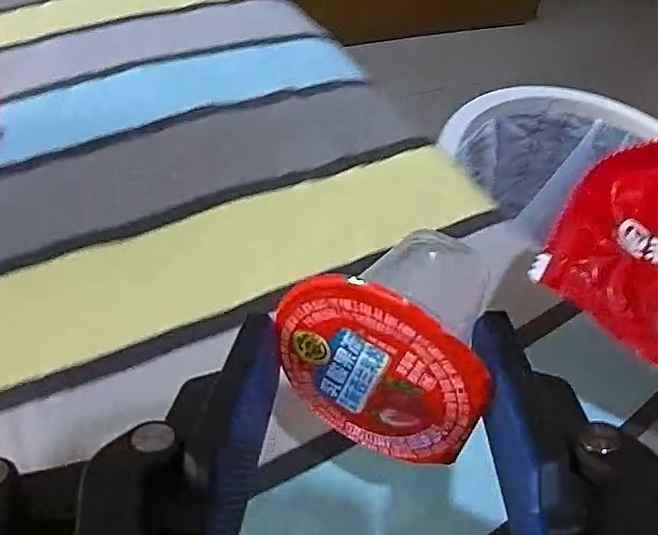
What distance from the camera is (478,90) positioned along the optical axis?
1.245m

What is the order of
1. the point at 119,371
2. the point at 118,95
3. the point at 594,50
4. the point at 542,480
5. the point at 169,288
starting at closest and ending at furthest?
the point at 542,480
the point at 119,371
the point at 169,288
the point at 118,95
the point at 594,50

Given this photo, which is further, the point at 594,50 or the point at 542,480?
the point at 594,50

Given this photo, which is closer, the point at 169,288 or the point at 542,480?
the point at 542,480

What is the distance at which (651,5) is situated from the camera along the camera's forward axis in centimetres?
196.1

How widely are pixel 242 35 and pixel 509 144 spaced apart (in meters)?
0.213

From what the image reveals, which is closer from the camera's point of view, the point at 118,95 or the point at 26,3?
the point at 118,95

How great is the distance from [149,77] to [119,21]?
6.5 cm

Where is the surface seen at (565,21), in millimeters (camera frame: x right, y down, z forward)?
(763, -777, 1617)

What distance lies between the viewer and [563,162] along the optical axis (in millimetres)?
416

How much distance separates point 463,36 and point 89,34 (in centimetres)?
132.2

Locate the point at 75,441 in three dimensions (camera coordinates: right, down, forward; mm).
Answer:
(-73, 52, 151)

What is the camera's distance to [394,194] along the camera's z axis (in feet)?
0.765

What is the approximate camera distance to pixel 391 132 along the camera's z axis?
259 mm

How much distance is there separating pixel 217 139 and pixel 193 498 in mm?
187

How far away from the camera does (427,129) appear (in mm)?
1123

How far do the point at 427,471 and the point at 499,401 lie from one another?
7.1 centimetres

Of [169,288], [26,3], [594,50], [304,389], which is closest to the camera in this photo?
[304,389]

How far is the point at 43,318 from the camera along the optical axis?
17.4 centimetres

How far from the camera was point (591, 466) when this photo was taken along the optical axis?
0.074 meters

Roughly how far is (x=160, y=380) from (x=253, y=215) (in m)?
0.076

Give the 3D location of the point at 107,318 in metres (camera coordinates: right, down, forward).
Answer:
(-0.072, 0.018, 0.178)

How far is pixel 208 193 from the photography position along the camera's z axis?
21.9 cm
